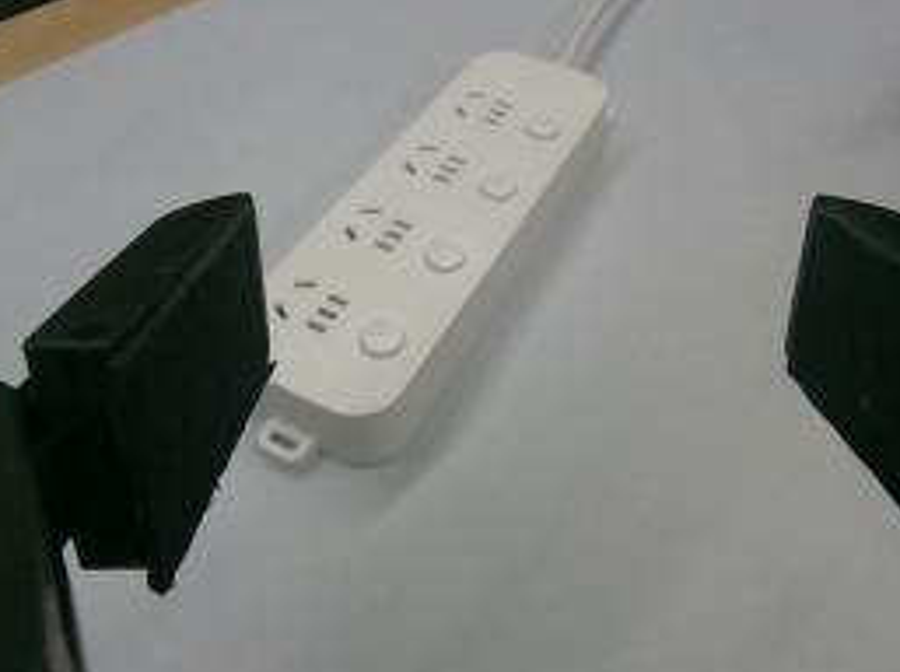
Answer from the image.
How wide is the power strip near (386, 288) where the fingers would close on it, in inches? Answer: around 3.0 inches
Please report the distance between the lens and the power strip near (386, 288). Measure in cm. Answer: around 26.9 centimeters
